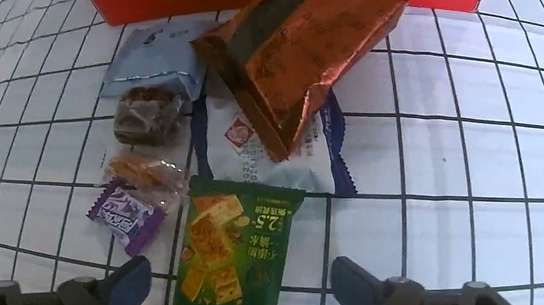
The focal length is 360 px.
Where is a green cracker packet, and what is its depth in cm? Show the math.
Location: (238, 225)
Opposite edges: (179, 263), (282, 278)
Apparent size = sqrt((282 - 179)**2 + (278 - 263)**2) = 104 px
Actual size ~ 4.7 cm
Distance = focal length * actual size / apparent size = 360 * 4.7 / 104 = 16.3 cm
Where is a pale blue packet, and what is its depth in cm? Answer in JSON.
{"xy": [157, 56], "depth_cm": 20.8}
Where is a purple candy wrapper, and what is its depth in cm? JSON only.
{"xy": [133, 221], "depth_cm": 18.0}
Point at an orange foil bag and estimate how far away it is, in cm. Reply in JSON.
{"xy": [313, 19], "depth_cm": 14.9}
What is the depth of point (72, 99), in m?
0.236
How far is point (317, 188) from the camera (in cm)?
16.6
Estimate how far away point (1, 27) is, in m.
0.309
